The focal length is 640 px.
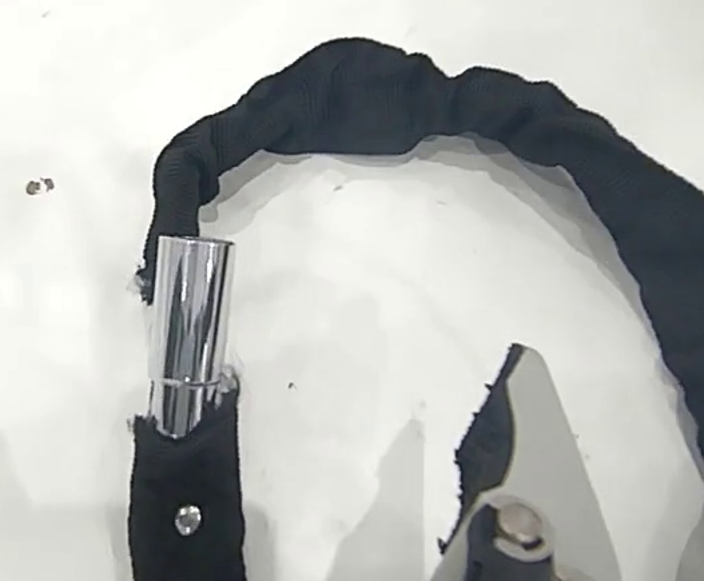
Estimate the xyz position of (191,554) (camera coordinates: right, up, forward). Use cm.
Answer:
(-3.6, -6.2, 14.2)

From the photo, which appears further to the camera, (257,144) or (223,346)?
(257,144)

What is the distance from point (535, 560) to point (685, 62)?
0.208 metres

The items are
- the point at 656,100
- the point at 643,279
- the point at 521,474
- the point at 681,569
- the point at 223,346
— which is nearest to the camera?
the point at 521,474

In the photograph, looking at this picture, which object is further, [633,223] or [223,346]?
[633,223]

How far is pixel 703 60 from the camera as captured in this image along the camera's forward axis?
24.4 cm

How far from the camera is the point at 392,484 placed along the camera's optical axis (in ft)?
0.567

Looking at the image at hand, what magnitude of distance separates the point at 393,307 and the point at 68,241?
0.330 ft

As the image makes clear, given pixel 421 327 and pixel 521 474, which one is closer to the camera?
pixel 521 474

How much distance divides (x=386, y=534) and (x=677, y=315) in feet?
0.309

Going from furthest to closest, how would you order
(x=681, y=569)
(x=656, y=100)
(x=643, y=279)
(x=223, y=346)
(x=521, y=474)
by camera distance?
(x=656, y=100) > (x=643, y=279) > (x=681, y=569) > (x=223, y=346) > (x=521, y=474)

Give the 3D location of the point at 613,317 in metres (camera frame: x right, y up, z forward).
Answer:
(0.071, -0.008, 0.201)

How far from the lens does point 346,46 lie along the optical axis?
20.2 centimetres

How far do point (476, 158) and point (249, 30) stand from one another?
9.0 cm

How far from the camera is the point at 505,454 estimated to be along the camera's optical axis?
0.107 metres

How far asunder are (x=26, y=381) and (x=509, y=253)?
146mm

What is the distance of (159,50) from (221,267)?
11.6 centimetres

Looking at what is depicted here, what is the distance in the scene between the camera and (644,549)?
17.6 centimetres

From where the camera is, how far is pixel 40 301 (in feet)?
0.586

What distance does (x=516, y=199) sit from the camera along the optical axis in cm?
21.2

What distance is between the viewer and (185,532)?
0.143 m

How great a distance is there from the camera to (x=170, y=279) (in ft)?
0.476

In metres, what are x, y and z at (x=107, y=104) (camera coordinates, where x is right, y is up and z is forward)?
(-0.082, 0.065, 0.209)
